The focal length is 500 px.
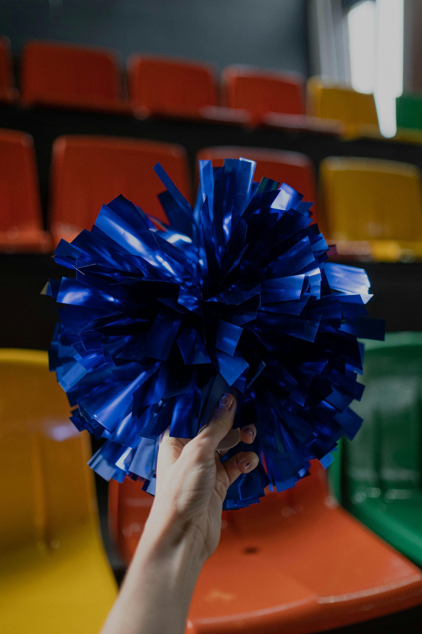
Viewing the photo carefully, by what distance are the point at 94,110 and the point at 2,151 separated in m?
0.39

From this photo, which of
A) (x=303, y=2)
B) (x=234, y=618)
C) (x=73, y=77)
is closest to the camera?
(x=234, y=618)

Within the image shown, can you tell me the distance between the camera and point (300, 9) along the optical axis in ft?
12.2

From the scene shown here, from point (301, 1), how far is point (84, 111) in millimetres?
2962

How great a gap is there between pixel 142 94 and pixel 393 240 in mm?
1335

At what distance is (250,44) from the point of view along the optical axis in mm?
3533

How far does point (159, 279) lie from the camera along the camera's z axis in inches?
11.6

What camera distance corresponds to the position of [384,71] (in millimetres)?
3350

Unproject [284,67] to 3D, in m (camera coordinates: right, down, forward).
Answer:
(0.54, -1.81, 3.63)

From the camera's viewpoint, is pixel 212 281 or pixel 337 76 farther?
pixel 337 76

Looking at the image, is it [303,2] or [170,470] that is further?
[303,2]

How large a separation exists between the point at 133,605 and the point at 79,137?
4.42 feet

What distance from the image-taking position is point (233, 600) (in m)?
0.60

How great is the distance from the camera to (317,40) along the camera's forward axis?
11.9 ft

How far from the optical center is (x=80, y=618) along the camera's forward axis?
0.56m

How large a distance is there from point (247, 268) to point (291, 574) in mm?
517

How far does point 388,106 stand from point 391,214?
192 cm

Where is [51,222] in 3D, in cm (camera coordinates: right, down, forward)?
(-41, -25, 130)

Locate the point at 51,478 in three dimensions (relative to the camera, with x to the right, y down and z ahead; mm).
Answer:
(-221, 222, 692)

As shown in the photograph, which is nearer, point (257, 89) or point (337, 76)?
point (257, 89)

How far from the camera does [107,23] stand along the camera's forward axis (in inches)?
125

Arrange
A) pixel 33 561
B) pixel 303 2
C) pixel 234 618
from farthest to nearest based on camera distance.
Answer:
pixel 303 2 → pixel 33 561 → pixel 234 618

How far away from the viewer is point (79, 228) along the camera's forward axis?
4.24 ft
